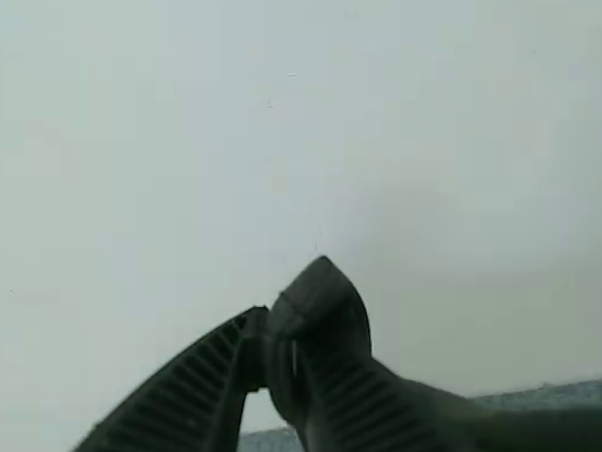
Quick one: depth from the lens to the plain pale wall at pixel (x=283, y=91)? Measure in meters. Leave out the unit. 0.326
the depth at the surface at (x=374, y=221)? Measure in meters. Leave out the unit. 0.377
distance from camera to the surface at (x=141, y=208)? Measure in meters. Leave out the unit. 0.355
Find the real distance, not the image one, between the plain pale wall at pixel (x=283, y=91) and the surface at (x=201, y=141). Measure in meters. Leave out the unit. 0.061
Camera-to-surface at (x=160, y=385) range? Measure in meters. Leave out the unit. 0.100
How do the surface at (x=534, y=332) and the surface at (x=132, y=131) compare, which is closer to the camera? surface at (x=132, y=131)
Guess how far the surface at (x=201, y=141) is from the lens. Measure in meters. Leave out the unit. 0.336
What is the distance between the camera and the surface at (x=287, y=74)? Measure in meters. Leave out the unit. 0.321
